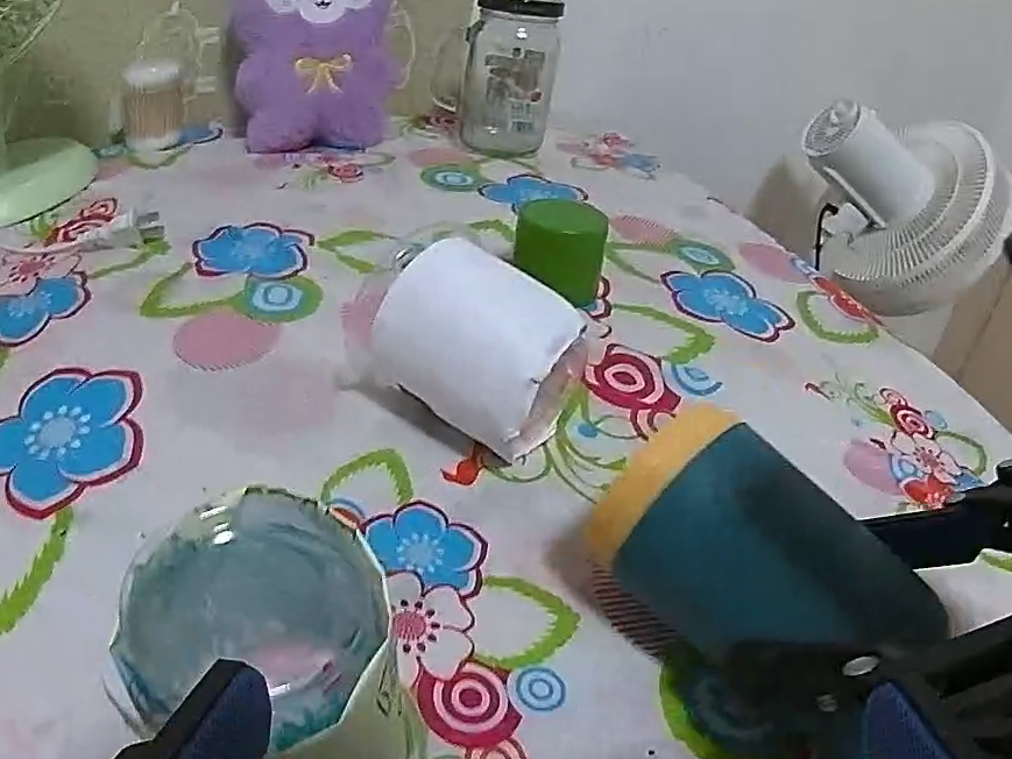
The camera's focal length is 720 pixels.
how far is it the white fan at (918, 210) to the white paper-wrapped cup at (481, 349) 73.8 centimetres.
In this picture, how far from the camera is the white fan? 75.8 centimetres.
Grasp planning: width of the white paper-wrapped cup? 6.3 centimetres.
